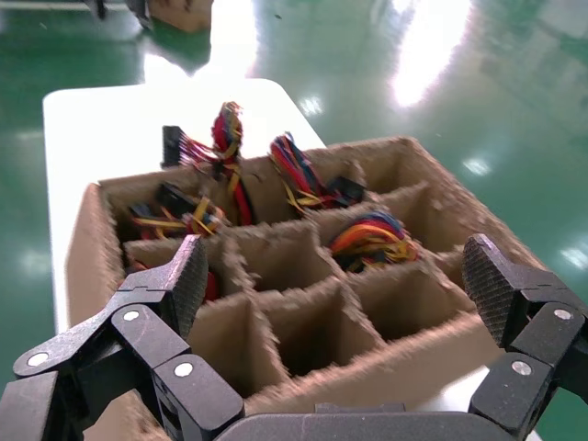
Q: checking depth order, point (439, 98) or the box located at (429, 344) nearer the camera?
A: The box located at (429, 344)
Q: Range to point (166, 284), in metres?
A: Approximately 0.116 m
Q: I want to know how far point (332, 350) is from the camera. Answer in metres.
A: Approximately 0.407 m
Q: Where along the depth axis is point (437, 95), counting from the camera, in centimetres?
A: Approximately 259.5 cm
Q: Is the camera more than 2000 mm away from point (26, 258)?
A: No
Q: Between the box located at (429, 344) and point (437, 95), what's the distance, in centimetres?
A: Approximately 259.1 cm
